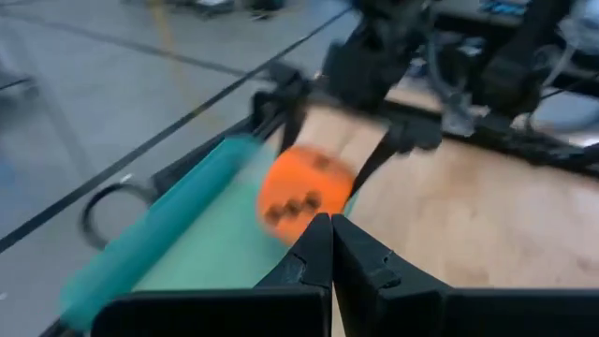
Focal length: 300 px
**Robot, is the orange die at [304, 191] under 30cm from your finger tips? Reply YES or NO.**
YES.

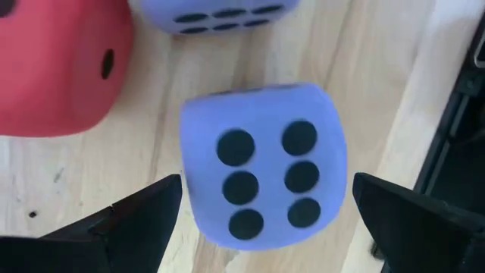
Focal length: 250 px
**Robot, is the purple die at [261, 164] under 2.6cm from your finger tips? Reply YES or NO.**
YES.

